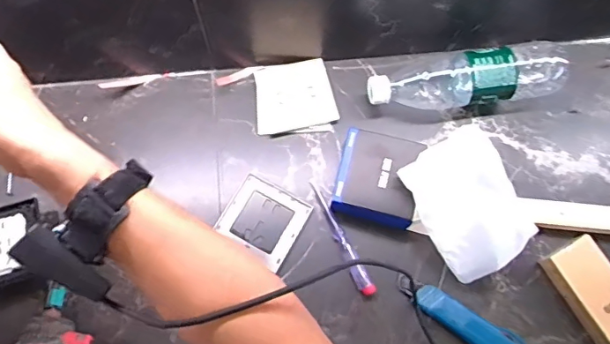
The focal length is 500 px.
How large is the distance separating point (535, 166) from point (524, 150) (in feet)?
0.078

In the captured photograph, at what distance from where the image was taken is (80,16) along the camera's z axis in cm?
51.2

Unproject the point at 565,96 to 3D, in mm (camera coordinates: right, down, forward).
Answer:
(326, -94, 632)

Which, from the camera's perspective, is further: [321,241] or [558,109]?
[558,109]

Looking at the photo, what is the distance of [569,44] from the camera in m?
0.655

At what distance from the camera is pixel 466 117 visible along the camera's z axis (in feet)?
2.039

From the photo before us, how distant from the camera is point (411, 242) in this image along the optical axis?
1.846 ft

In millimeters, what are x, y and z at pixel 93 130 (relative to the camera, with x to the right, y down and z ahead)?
(-253, -49, 605)

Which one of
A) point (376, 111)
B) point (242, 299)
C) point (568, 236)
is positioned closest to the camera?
point (242, 299)

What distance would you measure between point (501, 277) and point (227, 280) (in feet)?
1.133

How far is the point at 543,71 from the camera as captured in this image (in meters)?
0.600

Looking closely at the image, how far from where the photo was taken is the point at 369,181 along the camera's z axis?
0.552 meters

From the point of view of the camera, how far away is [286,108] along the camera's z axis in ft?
1.995

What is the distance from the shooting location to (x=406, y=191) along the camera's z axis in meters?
0.541

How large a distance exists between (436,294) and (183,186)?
12.15 inches

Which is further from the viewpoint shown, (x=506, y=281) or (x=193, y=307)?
(x=506, y=281)

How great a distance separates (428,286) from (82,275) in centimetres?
35.3

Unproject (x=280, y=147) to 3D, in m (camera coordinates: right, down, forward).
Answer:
(-0.029, -0.029, 0.601)

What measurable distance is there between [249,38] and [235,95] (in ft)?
0.236

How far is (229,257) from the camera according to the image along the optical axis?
0.358m

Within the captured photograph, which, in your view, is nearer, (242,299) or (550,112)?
(242,299)

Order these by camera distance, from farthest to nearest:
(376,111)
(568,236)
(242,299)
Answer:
1. (376,111)
2. (568,236)
3. (242,299)

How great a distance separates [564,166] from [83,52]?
573 mm
